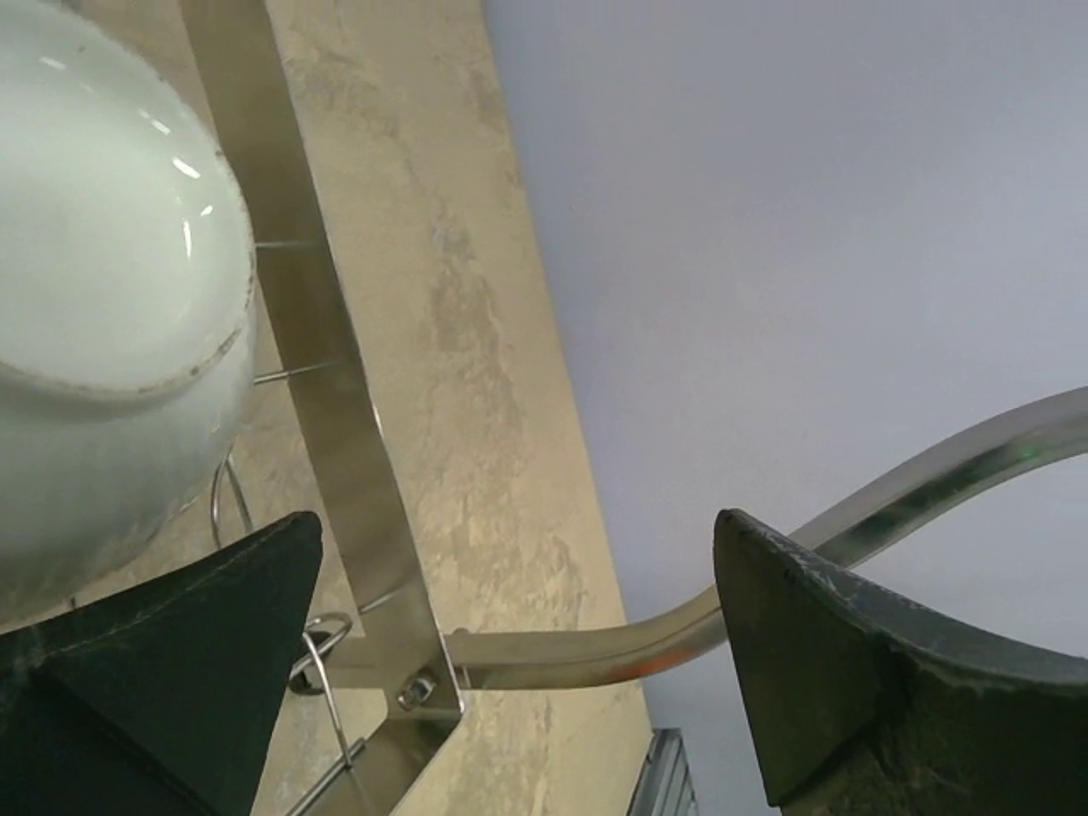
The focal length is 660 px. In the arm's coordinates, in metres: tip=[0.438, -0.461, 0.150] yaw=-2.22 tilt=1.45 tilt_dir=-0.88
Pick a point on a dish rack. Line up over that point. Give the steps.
Dish rack: at (420, 667)
Spot straight below the gripper: (136, 583)
Gap right in the picture ≈ 0.060 m
Gap up in the picture ≈ -0.021 m
Picture right, in the arm's axes = (cos(yaw), sin(yaw)) = (cos(-2.22), sin(-2.22)) = (-0.605, -0.797)
Picture up, in the arm's axes = (-sin(yaw), cos(yaw)) = (0.797, -0.605)
Move = gap right × picture right + gap up × picture up = 0.060 × (-0.605, -0.797) + (-0.021) × (0.797, -0.605) = (-0.053, -0.035) m
New position = tip + move = (0.438, -0.461) + (-0.053, -0.035) = (0.385, -0.496) m
Length of the move = √((-0.053)² + (-0.035)²) = 0.064 m
Already lined up (within 0.02 m)? 0.064 ≥ 0.02, so no
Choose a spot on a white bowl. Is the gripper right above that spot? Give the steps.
White bowl: at (126, 238)
Spot straight below the gripper: (136, 583)
Gap right in the picture ≈ -0.088 m
Gap up in the picture ≈ 0.017 m
Picture right, in the arm's axes = (cos(yaw), sin(yaw)) = (cos(-2.22), sin(-2.22)) = (-0.605, -0.797)
Picture up, in the arm's axes = (-sin(yaw), cos(yaw)) = (0.797, -0.605)
Move = gap right × picture right + gap up × picture up = -0.088 × (-0.605, -0.797) + 0.017 × (0.797, -0.605) = (0.067, 0.060) m
New position = tip + move = (0.438, -0.461) + (0.067, 0.060) = (0.505, -0.401) m
Length of the move = √(0.067² + 0.060²) = 0.090 m
Lined up (within 0.02 m)? 0.090 ≥ 0.02, so no
